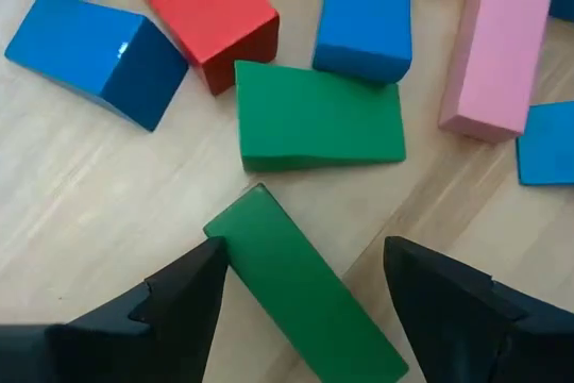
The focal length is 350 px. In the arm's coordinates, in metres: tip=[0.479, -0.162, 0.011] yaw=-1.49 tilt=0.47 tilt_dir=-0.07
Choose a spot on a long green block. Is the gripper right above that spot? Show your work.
Long green block: pixel (337, 339)
Spot straight below the gripper: (300, 255)
Offset right in the image: about 0.010 m
Offset up in the image: about -0.025 m
Image right, in the arm's axes = (cos(yaw), sin(yaw)) = (cos(-1.49), sin(-1.49)) = (0.081, -0.997)
Image up, in the arm's axes = (-sin(yaw), cos(yaw)) = (0.997, 0.081)
Move = offset right * image right + offset up * image up = 0.010 * (0.081, -0.997) + (-0.025) * (0.997, 0.081) = (-0.024, -0.012) m
Goal = tip + move = (0.479, -0.162) + (-0.024, -0.012) = (0.455, -0.174) m
Length of the move = sqrt((-0.024)^2 + (-0.012)^2) = 0.027 m
Lined up (within 0.02 m)? 0.027 >= 0.02, so no
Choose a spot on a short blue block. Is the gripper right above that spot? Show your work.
Short blue block: pixel (561, 143)
Spot straight below the gripper: (300, 255)
Offset right in the image: about 0.091 m
Offset up in the image: about 0.038 m
Image right, in the arm's axes = (cos(yaw), sin(yaw)) = (cos(-1.49), sin(-1.49)) = (0.081, -0.997)
Image up, in the arm's axes = (-sin(yaw), cos(yaw)) = (0.997, 0.081)
Move = offset right * image right + offset up * image up = 0.091 * (0.081, -0.997) + 0.038 * (0.997, 0.081) = (0.045, -0.088) m
Goal = tip + move = (0.479, -0.162) + (0.045, -0.088) = (0.524, -0.250) m
Length of the move = sqrt(0.045^2 + (-0.088)^2) = 0.099 m
Lined up (within 0.02 m)? 0.099 >= 0.02, so no
